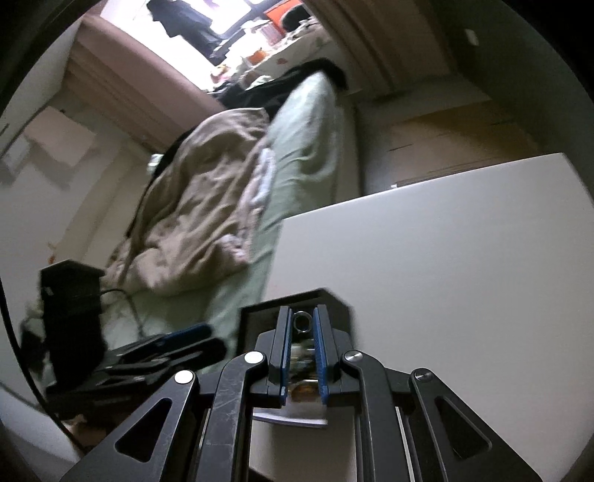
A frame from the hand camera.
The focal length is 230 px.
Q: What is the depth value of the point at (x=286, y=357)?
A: Its depth is about 0.080 m.
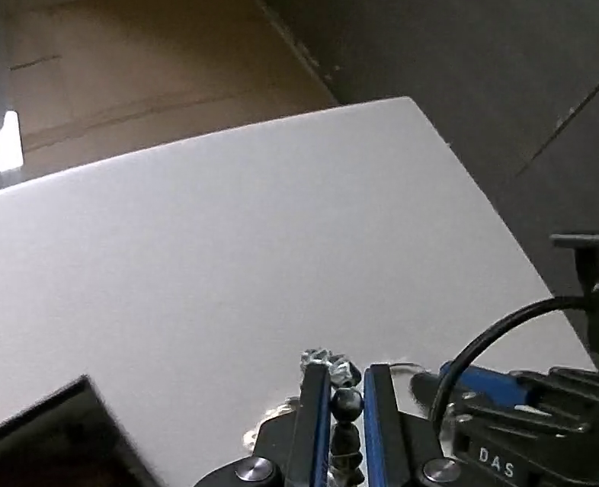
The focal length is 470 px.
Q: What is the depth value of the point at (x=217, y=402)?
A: Its depth is about 0.230 m.
